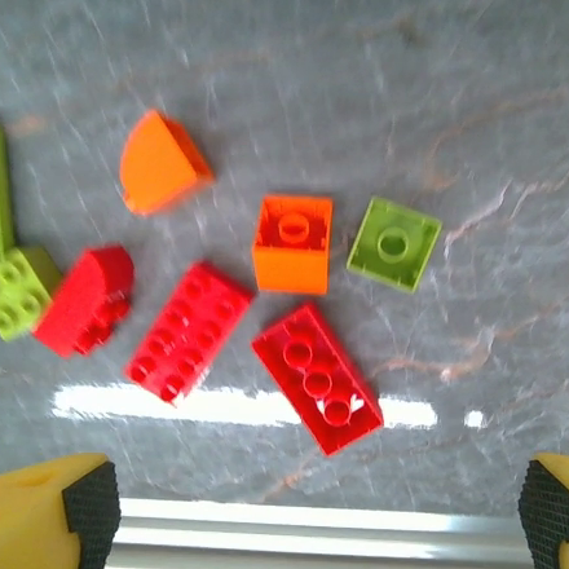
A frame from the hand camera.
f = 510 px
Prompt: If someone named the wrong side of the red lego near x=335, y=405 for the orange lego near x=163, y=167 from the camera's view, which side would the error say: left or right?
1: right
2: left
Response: 1

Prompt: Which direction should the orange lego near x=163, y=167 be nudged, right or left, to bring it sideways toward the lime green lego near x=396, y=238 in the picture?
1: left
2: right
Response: 2

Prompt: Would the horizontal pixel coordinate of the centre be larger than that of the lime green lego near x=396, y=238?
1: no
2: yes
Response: 1

